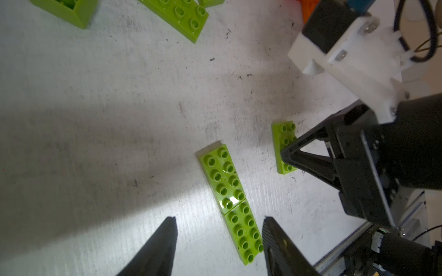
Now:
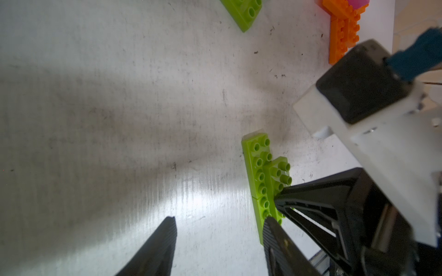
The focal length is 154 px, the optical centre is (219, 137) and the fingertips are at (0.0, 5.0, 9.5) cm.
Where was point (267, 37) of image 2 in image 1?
[223, 41]
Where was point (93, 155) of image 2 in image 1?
[53, 184]
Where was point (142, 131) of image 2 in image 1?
[98, 156]
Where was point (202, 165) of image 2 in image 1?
[165, 178]
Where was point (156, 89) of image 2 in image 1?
[107, 115]
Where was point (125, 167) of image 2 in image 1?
[85, 190]
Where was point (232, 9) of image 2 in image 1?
[176, 25]
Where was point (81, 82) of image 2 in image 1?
[34, 122]
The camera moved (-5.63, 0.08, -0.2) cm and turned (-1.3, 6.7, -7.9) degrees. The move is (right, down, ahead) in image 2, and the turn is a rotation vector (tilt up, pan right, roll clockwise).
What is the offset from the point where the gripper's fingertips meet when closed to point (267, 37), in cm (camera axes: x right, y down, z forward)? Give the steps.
Match in image 1: (223, 41)
Lens distortion: small
Corrected for the turn = (223, 41) rotated by (1.3, -6.7, 7.9) degrees = (219, 36)
Shift in x = 219 − 267 = -48 px
Pixels from centre = 219 − 219 = 0 px
Depth = (focal length × move right − pixels from centre × move ahead) / shift = (154 × (-5.63) − 0 × (-0.2)) / (-48) = (-867.02 − 0) / (-48) = -867.02 / (-48) = 18.1 cm
Right of the camera ≈ 5.6 cm
Down from the camera ≈ -11.1 cm
From the fingertips = (right, down, depth) − fingertips = (5.6, -11.1, 18.1) − (0.0, 5.0, 9.5) = (5.6, -16.1, 8.6) cm
Would closing now pinch that exact spot? no
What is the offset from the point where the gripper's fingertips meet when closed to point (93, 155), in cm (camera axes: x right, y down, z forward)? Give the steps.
Match in image 1: (53, 184)
Lens distortion: small
Corrected for the turn = (53, 184) rotated by (1.3, -6.7, 7.9) degrees = (4, 159)
Shift in x = 4 − 93 = -89 px
Pixels from centre = 4 − 219 = -215 px
Depth = (focal length × move right − pixels from centre × move ahead) / shift = (154 × (-5.63) − (-215) × (-0.2)) / (-89) = (-867.02 − 43) / (-89) = -910.02 / (-89) = 10.2 cm
Right of the camera = (x − centre x) × depth / focal length = (93 − 219) × 10.2 / 154 = -8.3 cm
Down from the camera = (y − centre y) × depth / focal length = (155 − 137) × 10.2 / 154 = 1.2 cm
From the fingertips = (right, down, depth) − fingertips = (-8.3, 1.2, 10.2) − (0.0, 5.0, 9.5) = (-8.3, -3.8, 0.7) cm
Would closing now pinch that exact spot? no
